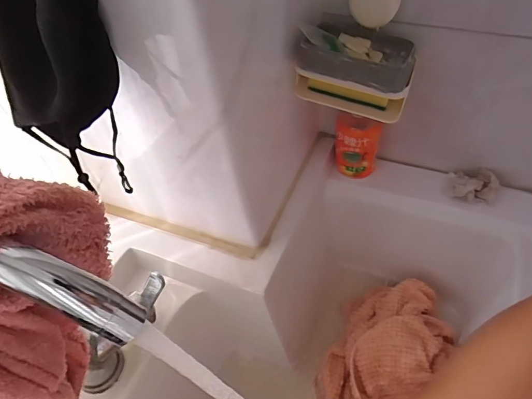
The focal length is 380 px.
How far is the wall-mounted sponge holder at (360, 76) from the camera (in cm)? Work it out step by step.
Edge pixels: (291, 47), (411, 83)
Actual span ≈ 15.1 cm
Apparent span = √((411 − 291)² + (83 − 47)²) = 125 px
Distance = focal length × actual span / apparent span = 380 × 15.1 / 125 = 45.9 cm
